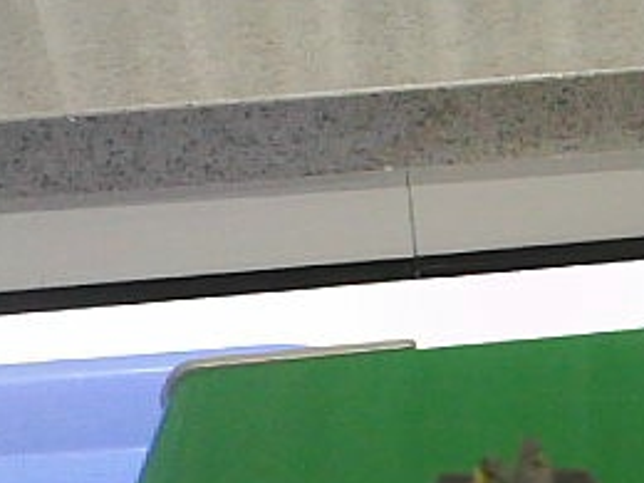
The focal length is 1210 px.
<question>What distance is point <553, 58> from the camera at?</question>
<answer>55.2 centimeters</answer>
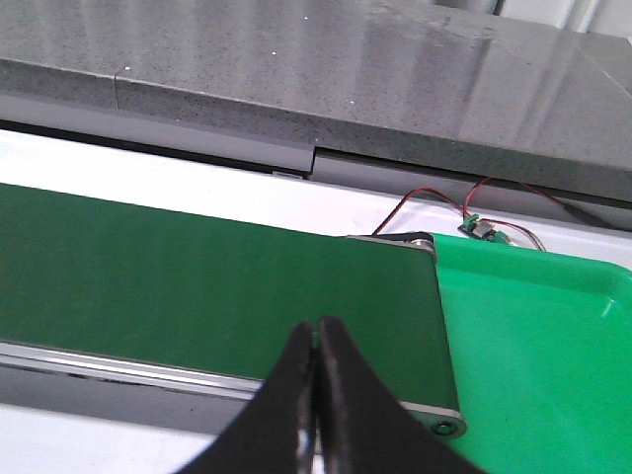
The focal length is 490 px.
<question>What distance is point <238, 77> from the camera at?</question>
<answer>57.3 centimeters</answer>
